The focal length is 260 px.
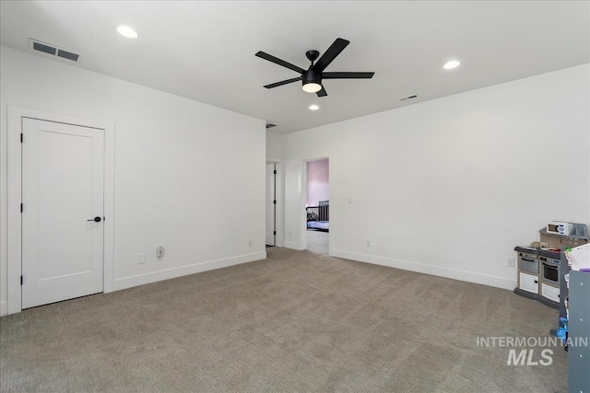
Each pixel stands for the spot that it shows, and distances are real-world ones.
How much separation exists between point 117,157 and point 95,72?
3.61 feet

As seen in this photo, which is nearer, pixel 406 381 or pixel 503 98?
pixel 406 381

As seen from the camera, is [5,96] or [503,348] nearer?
[503,348]

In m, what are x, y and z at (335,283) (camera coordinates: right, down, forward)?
(0.60, 1.29, 3.80)

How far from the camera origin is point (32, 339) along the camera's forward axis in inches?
90.2

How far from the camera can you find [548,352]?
2.11 meters

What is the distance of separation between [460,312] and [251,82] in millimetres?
3819

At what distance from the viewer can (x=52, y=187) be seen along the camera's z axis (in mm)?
3033

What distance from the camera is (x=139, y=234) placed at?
145 inches

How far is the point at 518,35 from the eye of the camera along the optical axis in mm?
2467

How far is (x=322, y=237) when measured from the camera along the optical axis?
7914 mm

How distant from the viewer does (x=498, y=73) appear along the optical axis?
3.24 metres

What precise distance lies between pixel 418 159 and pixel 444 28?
2310 mm

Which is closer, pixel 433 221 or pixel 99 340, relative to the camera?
pixel 99 340

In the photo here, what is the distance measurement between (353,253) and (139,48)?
4662mm

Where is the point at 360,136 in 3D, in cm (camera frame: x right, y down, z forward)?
(132, -120, 511)

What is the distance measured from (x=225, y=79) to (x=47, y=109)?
209 centimetres

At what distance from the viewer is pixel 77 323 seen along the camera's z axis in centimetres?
257

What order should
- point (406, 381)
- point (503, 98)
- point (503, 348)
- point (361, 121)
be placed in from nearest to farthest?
1. point (406, 381)
2. point (503, 348)
3. point (503, 98)
4. point (361, 121)

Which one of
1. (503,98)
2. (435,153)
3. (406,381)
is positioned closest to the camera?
(406,381)

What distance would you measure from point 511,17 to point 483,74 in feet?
3.83

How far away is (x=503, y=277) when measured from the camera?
355 centimetres

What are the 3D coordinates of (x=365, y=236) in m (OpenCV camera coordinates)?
(1.39, 0.78, 5.05)
